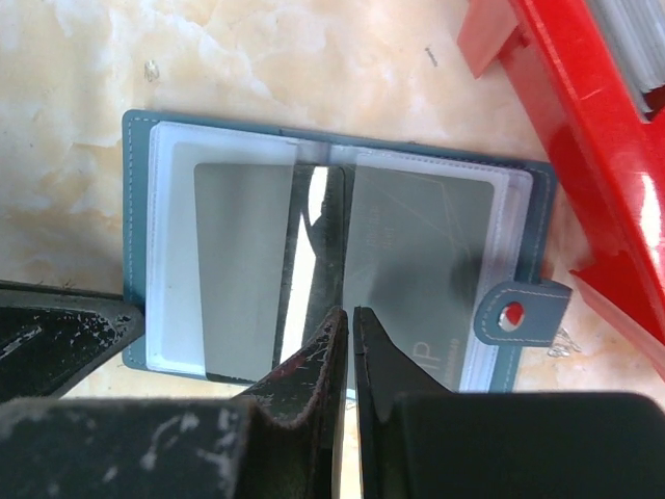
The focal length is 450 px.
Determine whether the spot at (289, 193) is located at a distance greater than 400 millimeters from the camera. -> nope
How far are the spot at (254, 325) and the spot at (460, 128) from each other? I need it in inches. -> 4.2 inches
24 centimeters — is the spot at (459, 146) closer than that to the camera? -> yep
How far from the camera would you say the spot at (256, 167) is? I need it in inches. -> 6.4 inches
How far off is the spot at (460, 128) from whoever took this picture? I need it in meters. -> 0.158 meters
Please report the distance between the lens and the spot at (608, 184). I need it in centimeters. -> 8.7 centimeters
